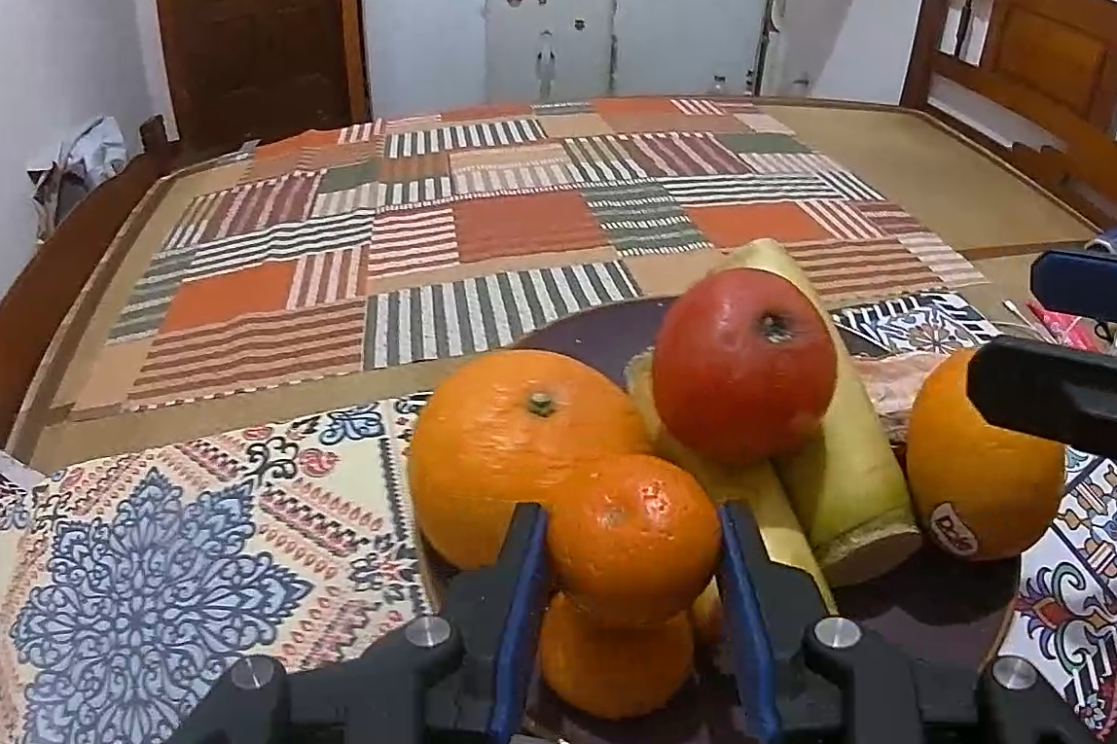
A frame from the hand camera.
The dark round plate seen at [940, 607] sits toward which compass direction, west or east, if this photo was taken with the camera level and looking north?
east

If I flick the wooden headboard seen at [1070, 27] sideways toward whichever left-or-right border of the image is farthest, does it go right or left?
left

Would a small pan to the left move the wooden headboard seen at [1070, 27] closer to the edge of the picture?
yes

